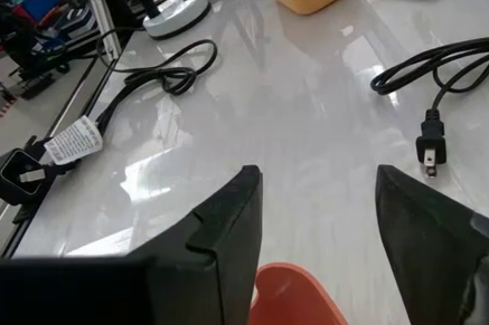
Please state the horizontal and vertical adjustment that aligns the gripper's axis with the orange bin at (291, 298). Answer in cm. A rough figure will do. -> left 1 cm, down 9 cm
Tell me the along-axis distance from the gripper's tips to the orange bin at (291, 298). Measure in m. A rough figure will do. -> 0.05 m
